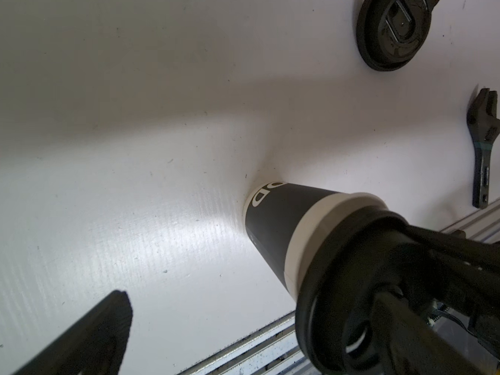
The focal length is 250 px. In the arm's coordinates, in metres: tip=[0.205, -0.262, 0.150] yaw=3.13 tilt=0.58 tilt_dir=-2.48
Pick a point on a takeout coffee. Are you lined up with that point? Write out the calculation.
Takeout coffee: pixel (281, 228)
Going straight down, the gripper lands at: (176, 211)
Gap right in the image ~ 0.057 m
Gap up in the image ~ 0.001 m
Image right, in the arm's axes = (cos(yaw), sin(yaw)) = (cos(3.13), sin(3.13)) = (-1.000, 0.012)
Image up, in the arm's axes = (-sin(yaw), cos(yaw)) = (-0.012, -1.000)
Move = gap right * image right + gap up * image up = 0.057 * (-1.000, 0.012) + 0.001 * (-0.012, -1.000) = (-0.057, 0.000) m
Goal = tip + move = (0.205, -0.262) + (-0.057, 0.000) = (0.148, -0.262) m
Length of the move = sqrt((-0.057)**2 + 0.000**2) = 0.057 m
Lined up (within 0.02 m)? 0.057 >= 0.02, so no
